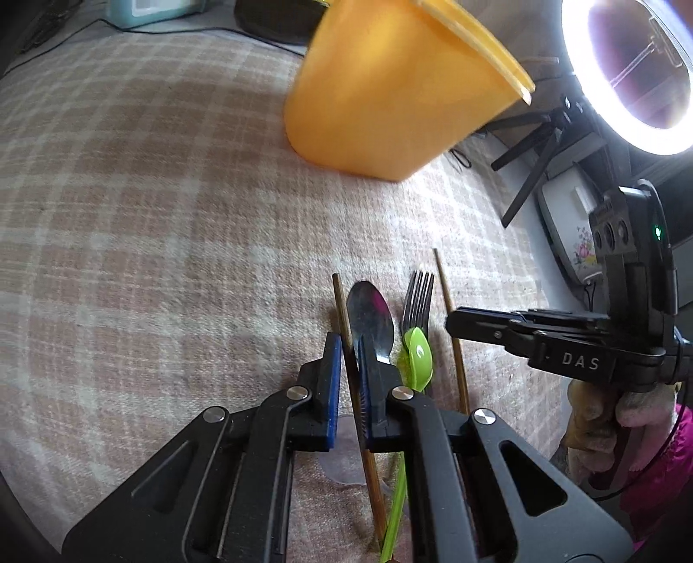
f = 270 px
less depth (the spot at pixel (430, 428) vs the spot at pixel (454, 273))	the spot at pixel (430, 428)
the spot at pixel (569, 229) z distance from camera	39.5 centimetres
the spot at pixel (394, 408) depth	7.4 centimetres
